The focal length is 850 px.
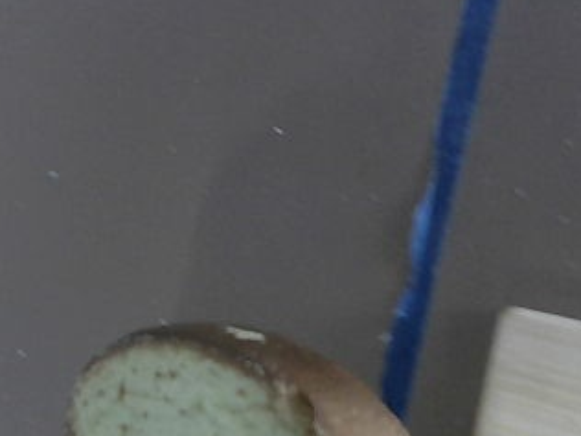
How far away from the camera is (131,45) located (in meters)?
0.284

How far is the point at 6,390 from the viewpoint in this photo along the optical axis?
305mm

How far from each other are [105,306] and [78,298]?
0.45 inches

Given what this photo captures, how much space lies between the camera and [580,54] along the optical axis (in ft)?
0.767

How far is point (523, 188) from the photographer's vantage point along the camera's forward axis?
23.7cm

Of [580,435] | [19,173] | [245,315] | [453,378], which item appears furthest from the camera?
[19,173]

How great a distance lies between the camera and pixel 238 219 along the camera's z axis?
0.263 meters

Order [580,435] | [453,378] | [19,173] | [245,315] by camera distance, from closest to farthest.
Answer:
[580,435] → [453,378] → [245,315] → [19,173]

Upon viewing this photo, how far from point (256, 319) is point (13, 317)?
99 mm

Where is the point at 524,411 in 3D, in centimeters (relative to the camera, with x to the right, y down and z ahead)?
(6.0, 5.0, 21.9)

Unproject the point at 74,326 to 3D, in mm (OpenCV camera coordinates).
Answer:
(-75, 38, 292)

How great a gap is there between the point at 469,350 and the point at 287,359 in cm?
9.2

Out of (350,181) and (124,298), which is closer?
(350,181)

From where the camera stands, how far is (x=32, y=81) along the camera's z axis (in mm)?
301

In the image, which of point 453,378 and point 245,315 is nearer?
point 453,378

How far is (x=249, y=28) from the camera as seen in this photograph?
0.267 meters

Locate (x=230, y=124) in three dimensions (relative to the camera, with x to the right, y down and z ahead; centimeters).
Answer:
(-1.9, -3.0, 26.7)

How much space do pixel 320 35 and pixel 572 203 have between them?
89mm

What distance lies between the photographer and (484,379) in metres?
0.237

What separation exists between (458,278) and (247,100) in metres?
0.085

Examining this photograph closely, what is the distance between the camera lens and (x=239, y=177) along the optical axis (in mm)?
264

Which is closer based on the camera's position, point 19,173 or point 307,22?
point 307,22

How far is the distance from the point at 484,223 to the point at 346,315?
4.8 centimetres
